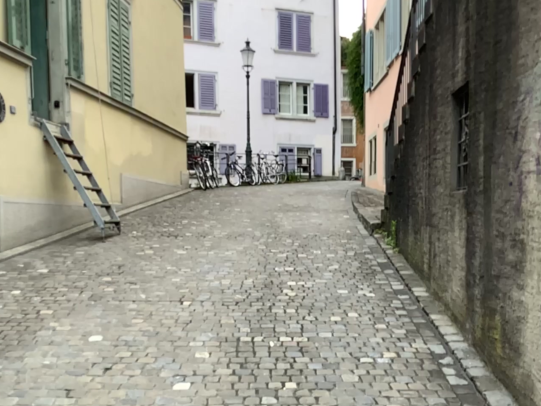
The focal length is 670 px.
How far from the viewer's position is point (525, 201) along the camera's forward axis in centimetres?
334

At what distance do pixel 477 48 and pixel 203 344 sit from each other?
2.67m

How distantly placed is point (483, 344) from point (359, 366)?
78 centimetres

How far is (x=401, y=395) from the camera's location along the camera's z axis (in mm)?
3684

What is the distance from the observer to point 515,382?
11.2 feet

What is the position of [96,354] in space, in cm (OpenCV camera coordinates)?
(-114, 99, 437)

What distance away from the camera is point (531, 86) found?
3288 mm

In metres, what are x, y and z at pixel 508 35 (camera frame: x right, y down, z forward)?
(1.30, -0.91, 3.65)

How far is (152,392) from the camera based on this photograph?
12.1 ft

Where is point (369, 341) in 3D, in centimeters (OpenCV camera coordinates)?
(69, 97, 462)

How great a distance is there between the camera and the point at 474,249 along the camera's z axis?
4.28 metres

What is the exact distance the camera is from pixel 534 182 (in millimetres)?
3213

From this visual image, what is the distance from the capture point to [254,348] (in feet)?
14.7

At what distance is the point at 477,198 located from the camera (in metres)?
4.22
